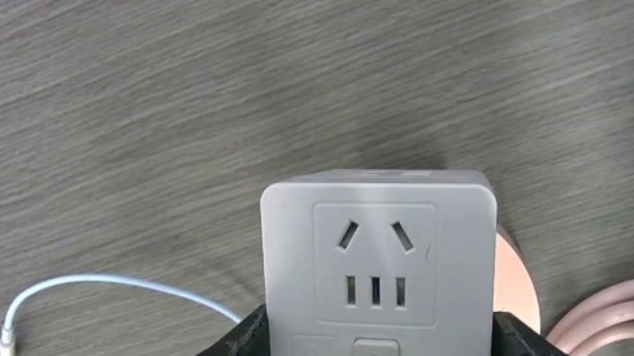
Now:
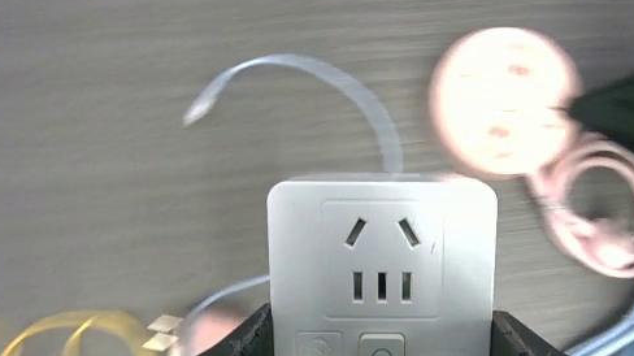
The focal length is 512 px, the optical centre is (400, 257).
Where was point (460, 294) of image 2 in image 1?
moved
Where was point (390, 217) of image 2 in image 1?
moved
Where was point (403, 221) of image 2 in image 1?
moved
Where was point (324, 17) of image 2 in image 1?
[129, 166]
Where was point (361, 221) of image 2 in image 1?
moved
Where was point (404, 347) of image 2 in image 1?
moved
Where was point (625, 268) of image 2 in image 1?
out of view
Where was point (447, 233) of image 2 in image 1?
moved
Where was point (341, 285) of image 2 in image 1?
moved
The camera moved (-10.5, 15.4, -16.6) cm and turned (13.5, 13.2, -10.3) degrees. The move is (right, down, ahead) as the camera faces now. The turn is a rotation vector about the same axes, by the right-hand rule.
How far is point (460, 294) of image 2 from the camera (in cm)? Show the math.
Match in image 1: it moved, so can't triangulate
Depth ≈ 12.6 cm
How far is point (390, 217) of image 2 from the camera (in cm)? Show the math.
Match in image 1: it moved, so can't triangulate
Depth ≈ 12.3 cm
